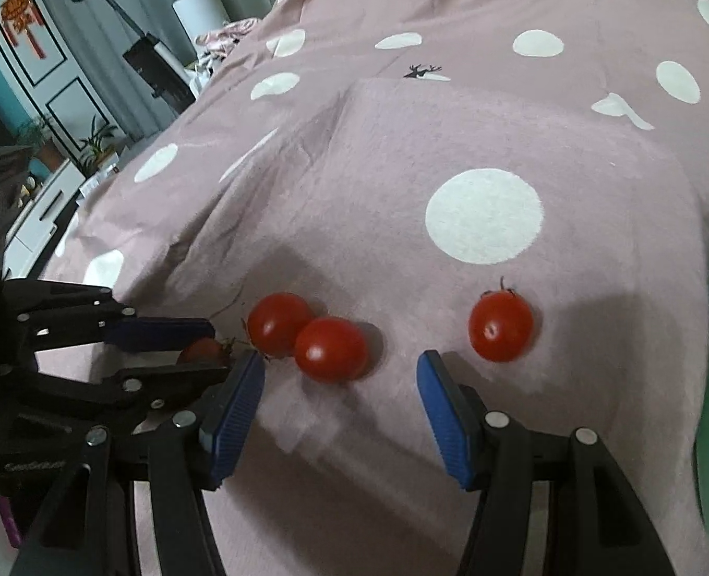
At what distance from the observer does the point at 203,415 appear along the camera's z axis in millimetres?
74

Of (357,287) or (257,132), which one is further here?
(257,132)

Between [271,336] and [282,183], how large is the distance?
0.12 metres

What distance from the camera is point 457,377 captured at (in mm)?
126

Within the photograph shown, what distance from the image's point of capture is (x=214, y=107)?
37.1 centimetres

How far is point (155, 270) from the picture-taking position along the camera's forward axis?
17.4 cm

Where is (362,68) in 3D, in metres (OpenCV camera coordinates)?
(0.012, -0.263, 0.320)

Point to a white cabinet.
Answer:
(37,211)

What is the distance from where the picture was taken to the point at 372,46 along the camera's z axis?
368 mm

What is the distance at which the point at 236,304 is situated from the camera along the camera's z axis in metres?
0.18

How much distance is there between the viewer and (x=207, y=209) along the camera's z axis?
0.628ft

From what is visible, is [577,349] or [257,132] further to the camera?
[257,132]

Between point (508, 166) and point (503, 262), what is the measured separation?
7.1 cm

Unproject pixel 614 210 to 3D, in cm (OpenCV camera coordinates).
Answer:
(14.3, -4.0, 12.8)

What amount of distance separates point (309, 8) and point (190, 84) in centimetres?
34.6

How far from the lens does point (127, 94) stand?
138.7 cm

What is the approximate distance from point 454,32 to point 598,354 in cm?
44.8

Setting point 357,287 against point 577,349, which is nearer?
point 577,349
